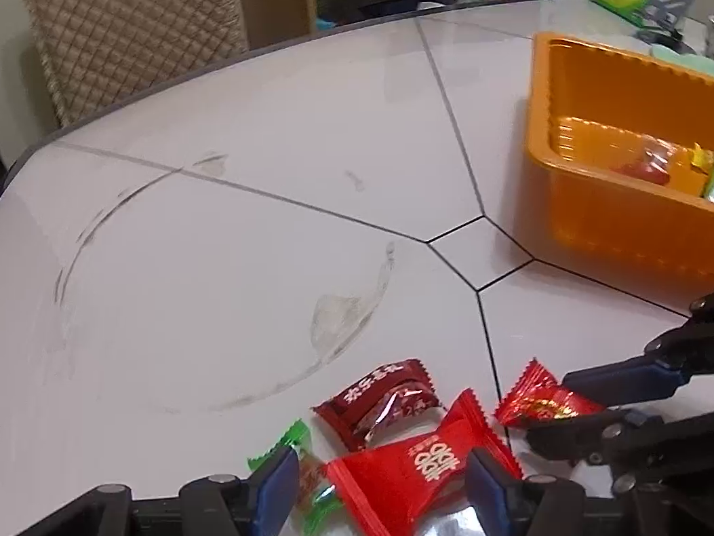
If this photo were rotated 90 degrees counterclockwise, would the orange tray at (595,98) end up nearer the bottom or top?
top
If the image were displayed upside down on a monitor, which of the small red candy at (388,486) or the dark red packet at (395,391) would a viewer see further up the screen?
the small red candy
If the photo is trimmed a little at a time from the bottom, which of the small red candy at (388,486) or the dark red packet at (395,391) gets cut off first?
the small red candy
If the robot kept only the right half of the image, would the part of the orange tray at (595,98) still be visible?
yes
